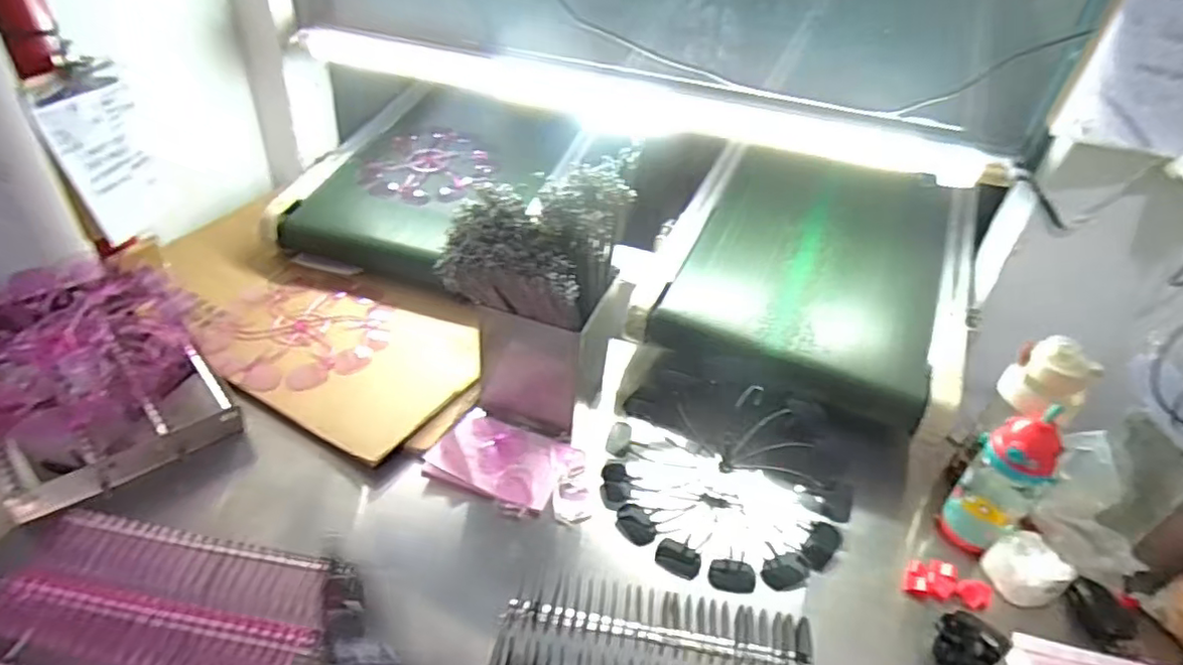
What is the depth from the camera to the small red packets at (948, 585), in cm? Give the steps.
Edges: (903, 573), (994, 593)
Real size across the view: about 11.5 cm
Size in pixels = sqrt((994 - 903)^2 + (593 - 573)^2) = 93 px
Focal length: about 630 px
Distance from the camera = focal length * real size / size in pixels = 630 * 11.5 / 93 = 77.9 cm
